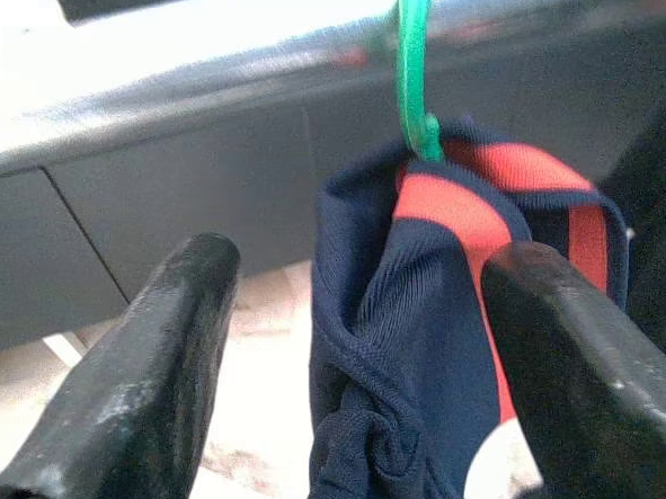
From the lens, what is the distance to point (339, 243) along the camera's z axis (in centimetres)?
11.6

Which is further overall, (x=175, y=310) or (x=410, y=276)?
(x=410, y=276)

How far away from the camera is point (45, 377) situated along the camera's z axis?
2.991ft

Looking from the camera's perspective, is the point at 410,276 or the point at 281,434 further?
the point at 281,434

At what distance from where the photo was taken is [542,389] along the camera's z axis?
77 millimetres

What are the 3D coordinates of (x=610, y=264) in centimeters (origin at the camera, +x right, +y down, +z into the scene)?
(7.4, 0.4, 12.1)

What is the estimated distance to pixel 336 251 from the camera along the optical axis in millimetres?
114

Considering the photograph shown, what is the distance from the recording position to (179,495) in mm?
66

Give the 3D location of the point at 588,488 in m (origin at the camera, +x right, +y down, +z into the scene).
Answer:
(0.038, 0.035, 0.067)

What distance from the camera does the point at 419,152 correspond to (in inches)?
4.60

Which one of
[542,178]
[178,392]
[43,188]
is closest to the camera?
[178,392]

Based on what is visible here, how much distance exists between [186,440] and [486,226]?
0.262ft

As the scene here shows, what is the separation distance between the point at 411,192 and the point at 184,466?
7.8 cm

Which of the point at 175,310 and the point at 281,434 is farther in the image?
the point at 281,434

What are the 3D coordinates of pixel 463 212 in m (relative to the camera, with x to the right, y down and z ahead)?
(0.031, -0.009, 0.109)

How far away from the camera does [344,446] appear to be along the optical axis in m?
0.089

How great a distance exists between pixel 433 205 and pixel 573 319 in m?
0.048

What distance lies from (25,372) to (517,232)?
1096mm

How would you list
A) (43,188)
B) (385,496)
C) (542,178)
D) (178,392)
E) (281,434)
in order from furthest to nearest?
(281,434)
(43,188)
(542,178)
(385,496)
(178,392)

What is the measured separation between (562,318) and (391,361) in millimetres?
36

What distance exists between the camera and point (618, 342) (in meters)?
0.064

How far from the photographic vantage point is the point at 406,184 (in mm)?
116

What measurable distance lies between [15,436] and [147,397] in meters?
1.014
